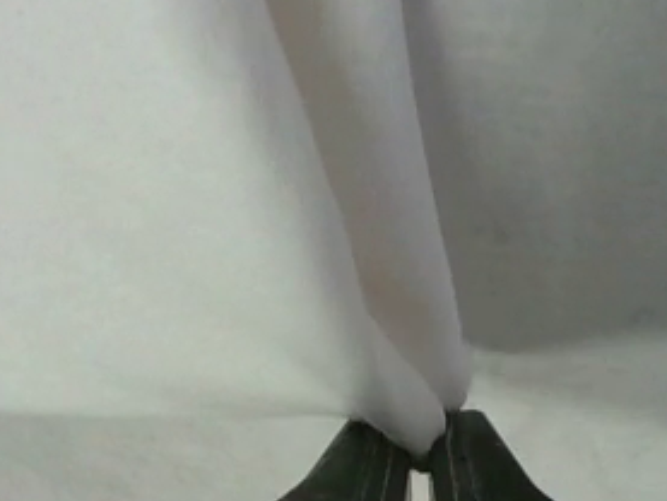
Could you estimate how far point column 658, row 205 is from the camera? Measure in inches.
4.8 in
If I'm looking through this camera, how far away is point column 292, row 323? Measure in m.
0.167 m
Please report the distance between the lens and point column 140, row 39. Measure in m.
0.129 m
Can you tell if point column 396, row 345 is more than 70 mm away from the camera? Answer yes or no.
yes
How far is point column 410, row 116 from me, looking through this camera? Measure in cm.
12.3 cm
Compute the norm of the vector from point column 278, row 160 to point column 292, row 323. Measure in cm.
3.9 cm
